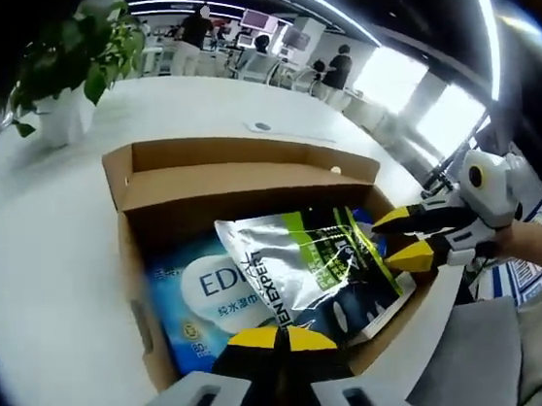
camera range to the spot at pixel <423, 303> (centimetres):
24.8
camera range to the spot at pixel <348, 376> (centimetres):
5.0
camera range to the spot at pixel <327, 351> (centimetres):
7.0
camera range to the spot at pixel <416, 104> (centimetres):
320.9
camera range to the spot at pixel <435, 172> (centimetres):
82.8
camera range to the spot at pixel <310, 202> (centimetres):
21.3
